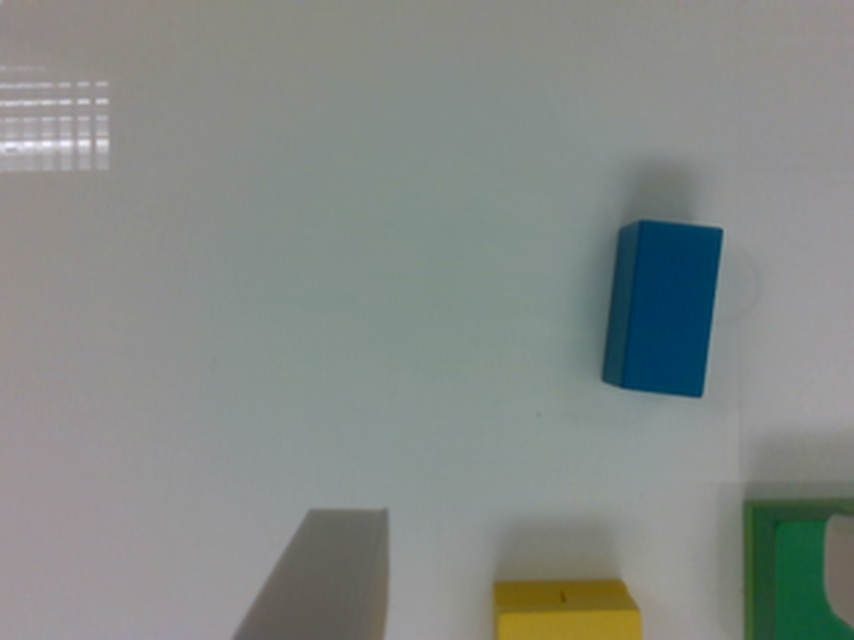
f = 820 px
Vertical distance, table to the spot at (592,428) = 0.0 cm.
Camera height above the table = 31.5 cm.
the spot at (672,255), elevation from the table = 2.5 cm.
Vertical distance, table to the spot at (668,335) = 2.5 cm.
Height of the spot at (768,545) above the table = 2.2 cm.
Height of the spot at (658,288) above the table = 2.5 cm.
